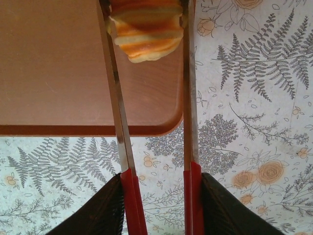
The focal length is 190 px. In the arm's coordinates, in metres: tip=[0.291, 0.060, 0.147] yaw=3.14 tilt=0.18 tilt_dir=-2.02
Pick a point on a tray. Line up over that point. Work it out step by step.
Tray: at (59, 73)
Where the gripper would land: (150, 112)
Gap right in the picture: about -0.097 m
Gap up in the picture: about 0.048 m
Picture right, in the arm's axes = (cos(yaw), sin(yaw)) = (cos(3.14), sin(3.14)) = (-1.000, 0.002)
Picture up, in the arm's axes = (-sin(yaw), cos(yaw)) = (-0.002, -1.000)
Move = gap right * picture right + gap up * picture up = -0.097 * (-1.000, 0.002) + 0.048 * (-0.002, -1.000) = (0.097, -0.048) m
Goal = tip + move = (0.291, 0.060) + (0.097, -0.048) = (0.388, 0.012) m
Length of the move = sqrt(0.097^2 + (-0.048)^2) = 0.108 m
Lined up before moving (within 0.02 m)? 0.108 >= 0.02, so no
